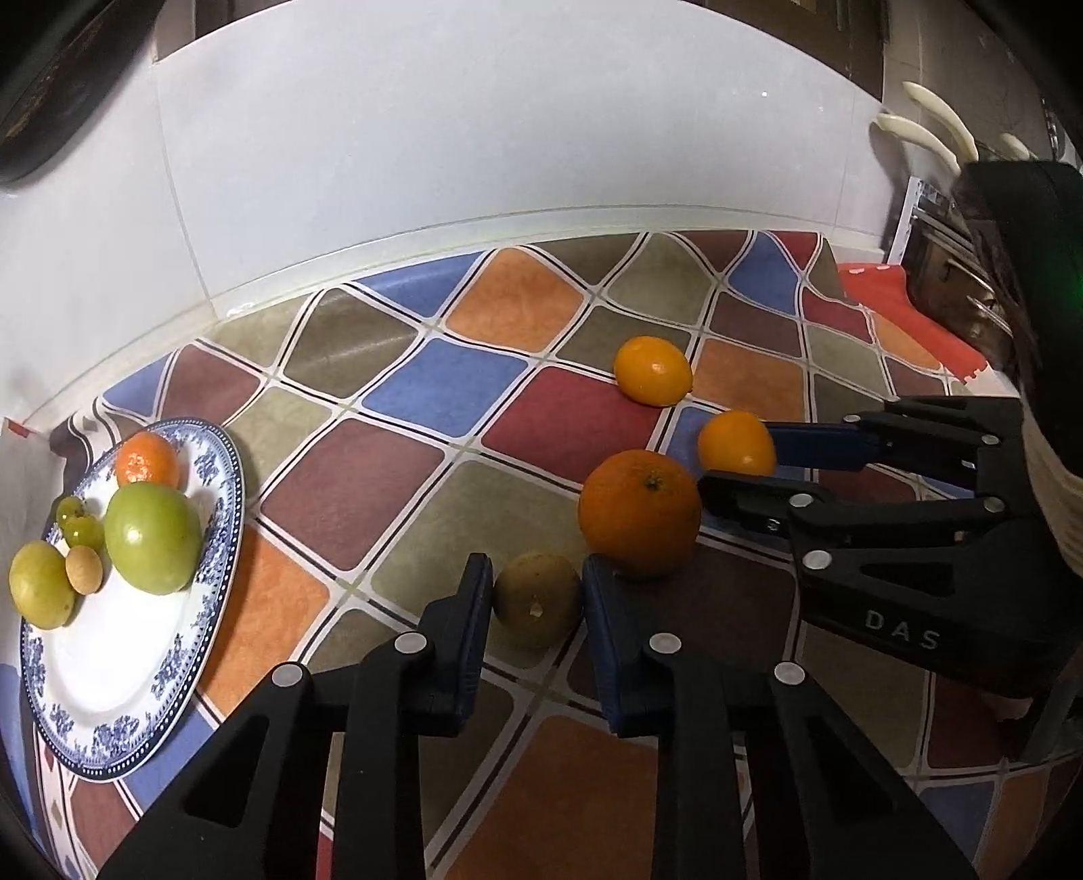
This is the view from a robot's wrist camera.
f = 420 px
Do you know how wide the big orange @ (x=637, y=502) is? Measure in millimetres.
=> about 39 millimetres
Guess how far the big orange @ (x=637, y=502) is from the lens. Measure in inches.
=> about 4.7 inches
